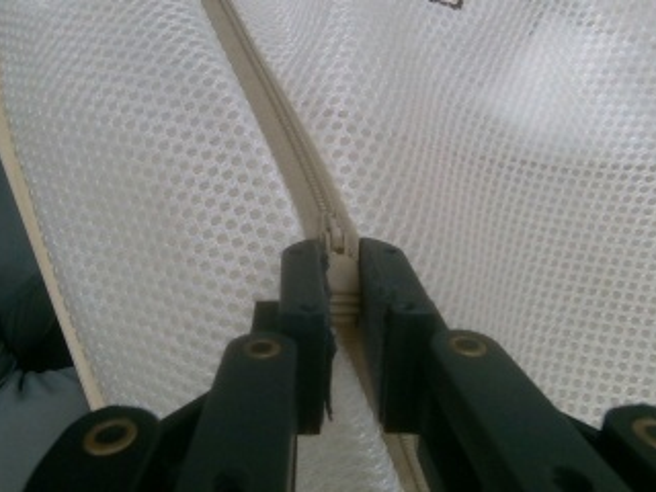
Please tell me the depth of the zipper at pixel (269, 93) as seen from the camera. Roughly is fine. -> 12 centimetres
Camera distance of the surface at (19, 290)? Roughly is fine. -> 28 centimetres
Looking at this photo, would you say the surface at (337, 423) is nearer to the camera than the surface at (642, 42)? -> yes
whats closer to the camera the surface at (654, 66) or the surface at (388, 121) -> the surface at (388, 121)
Along the viewing direction, how far away is the surface at (117, 111)? Roughly is fine. -> 11 centimetres
How far off is the surface at (515, 117) from whoever took this picture? Roughly is fine. -> 19 centimetres
